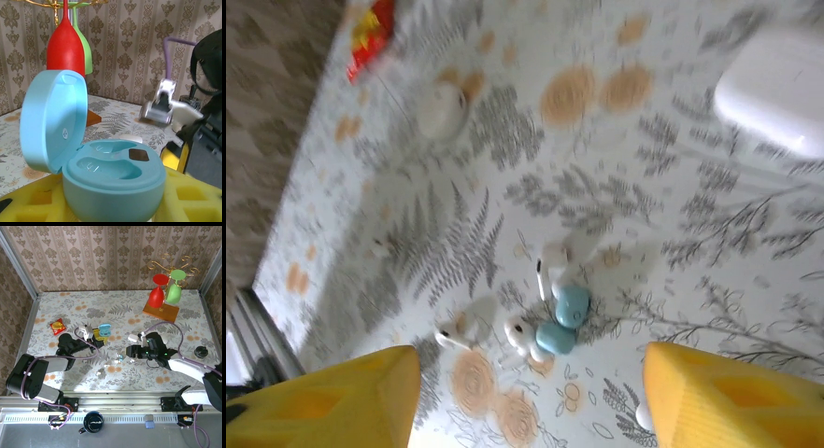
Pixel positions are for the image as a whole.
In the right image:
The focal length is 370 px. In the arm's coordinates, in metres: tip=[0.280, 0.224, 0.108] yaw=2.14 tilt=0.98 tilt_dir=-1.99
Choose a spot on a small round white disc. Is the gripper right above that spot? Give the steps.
Small round white disc: at (443, 110)
Spot straight below the gripper: (666, 353)
Offset right in the picture ≈ -0.142 m
Offset up in the picture ≈ 0.185 m
Picture right, in the arm's axes = (cos(yaw), sin(yaw)) = (cos(2.14), sin(2.14)) = (-0.539, 0.842)
Picture up, in the arm's axes = (-sin(yaw), cos(yaw)) = (-0.842, -0.539)
Move = offset right · picture right + offset up · picture up = -0.142 · (-0.539, 0.842) + 0.185 · (-0.842, -0.539) = (-0.079, -0.219) m
New position = tip + move = (0.280, 0.224) + (-0.079, -0.219) = (0.201, 0.005) m
Length of the move = √((-0.079)² + (-0.219)²) = 0.233 m
Lined up (within 0.02 m)? 0.233 ≥ 0.02, so no
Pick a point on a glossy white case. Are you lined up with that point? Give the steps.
Glossy white case: at (777, 89)
Spot straight below the gripper: (666, 353)
Offset right in the picture ≈ 0.066 m
Offset up in the picture ≈ 0.097 m
Picture right, in the arm's axes = (cos(yaw), sin(yaw)) = (cos(2.14), sin(2.14)) = (-0.539, 0.842)
Picture up, in the arm's axes = (-sin(yaw), cos(yaw)) = (-0.842, -0.539)
Move = offset right · picture right + offset up · picture up = 0.066 · (-0.539, 0.842) + 0.097 · (-0.842, -0.539) = (-0.117, 0.003) m
New position = tip + move = (0.280, 0.224) + (-0.117, 0.003) = (0.163, 0.227) m
Length of the move = √((-0.117)² + 0.003²) = 0.117 m
Lined up (within 0.02 m)? 0.117 ≥ 0.02, so no
